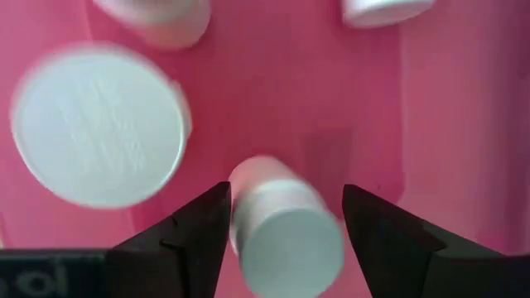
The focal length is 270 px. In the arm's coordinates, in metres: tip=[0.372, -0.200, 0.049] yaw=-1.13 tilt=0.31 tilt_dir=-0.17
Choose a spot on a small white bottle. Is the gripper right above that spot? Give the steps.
Small white bottle: pixel (285, 236)
Going straight down, the gripper lands at: (291, 198)
Gap right in the image ≈ -0.007 m
Gap up in the image ≈ -0.006 m
Image right, in the arm's axes = (cos(yaw), sin(yaw)) = (cos(-1.13), sin(-1.13)) = (0.427, -0.904)
Image up, in the arm's axes = (-sin(yaw), cos(yaw)) = (0.904, 0.427)
Move = gap right × image right + gap up × image up = -0.007 × (0.427, -0.904) + (-0.006) × (0.904, 0.427) = (-0.008, 0.004) m
Target = tip + move = (0.372, -0.200) + (-0.008, 0.004) = (0.364, -0.196) m
Distance to move = √((-0.008)² + 0.004²) = 0.009 m
Lined up (within 0.02 m)? 0.009 < 0.02, so yes
